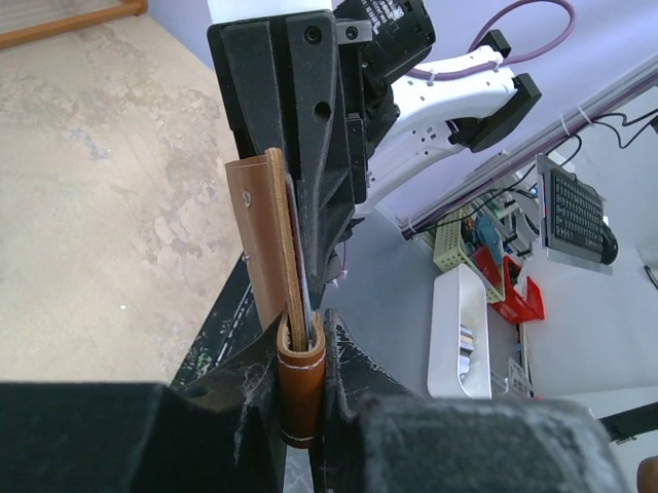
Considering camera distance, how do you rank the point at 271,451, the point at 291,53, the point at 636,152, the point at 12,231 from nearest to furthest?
the point at 271,451 < the point at 291,53 < the point at 12,231 < the point at 636,152

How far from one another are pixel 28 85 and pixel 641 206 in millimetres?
3003

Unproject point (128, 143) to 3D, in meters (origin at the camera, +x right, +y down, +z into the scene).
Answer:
(-0.311, -0.161, 0.598)

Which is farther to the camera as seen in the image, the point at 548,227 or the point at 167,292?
the point at 548,227

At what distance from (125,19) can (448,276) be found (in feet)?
2.77

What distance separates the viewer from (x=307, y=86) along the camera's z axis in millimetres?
180

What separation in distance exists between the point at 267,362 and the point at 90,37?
764mm

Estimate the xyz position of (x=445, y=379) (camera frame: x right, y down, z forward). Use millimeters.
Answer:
(212, 246, 758)

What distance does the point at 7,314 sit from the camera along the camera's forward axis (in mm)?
406

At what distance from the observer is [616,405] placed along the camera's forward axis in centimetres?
240.1

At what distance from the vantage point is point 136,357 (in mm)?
469

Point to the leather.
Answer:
[264,236]

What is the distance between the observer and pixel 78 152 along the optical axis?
53.8cm

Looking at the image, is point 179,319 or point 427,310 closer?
point 179,319

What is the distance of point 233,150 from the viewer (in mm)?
745

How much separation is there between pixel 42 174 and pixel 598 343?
3.18 meters

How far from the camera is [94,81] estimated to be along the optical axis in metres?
0.61

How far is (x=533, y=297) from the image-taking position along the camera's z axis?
3214 mm
